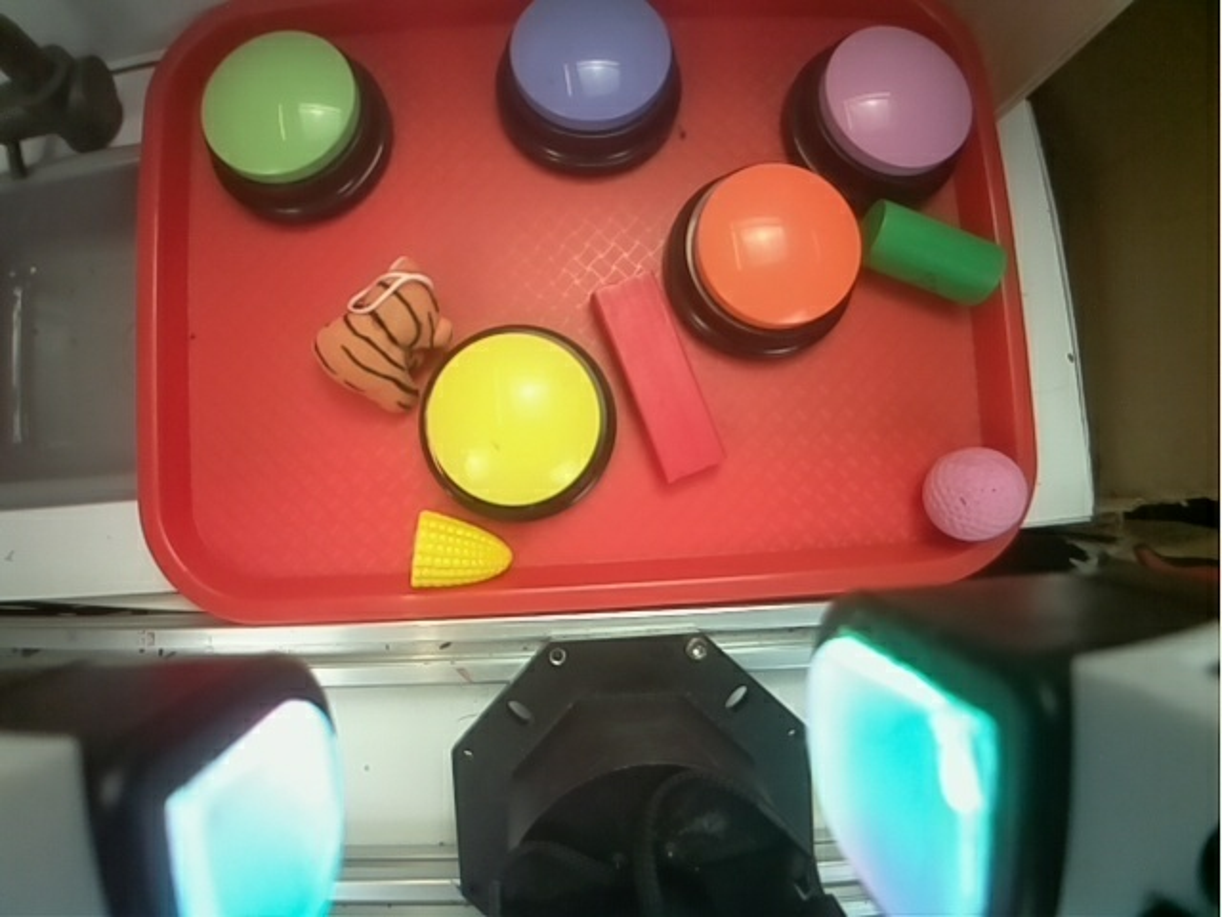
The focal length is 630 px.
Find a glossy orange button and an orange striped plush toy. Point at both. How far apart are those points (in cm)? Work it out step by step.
Glossy orange button: pixel (772, 249), depth: about 25.9 cm
Orange striped plush toy: pixel (380, 339), depth: about 25.8 cm
Gap across the image: about 16.6 cm
Depth gap = 25.9 - 25.8 = 0.1 cm
Total distance = sqrt(gap across the image^2 + depth gap^2) = sqrt(16.6^2 + 0.1^2) = 16.6 cm
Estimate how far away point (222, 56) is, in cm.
29.2
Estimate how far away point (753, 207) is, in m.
0.260
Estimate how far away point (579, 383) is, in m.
0.258
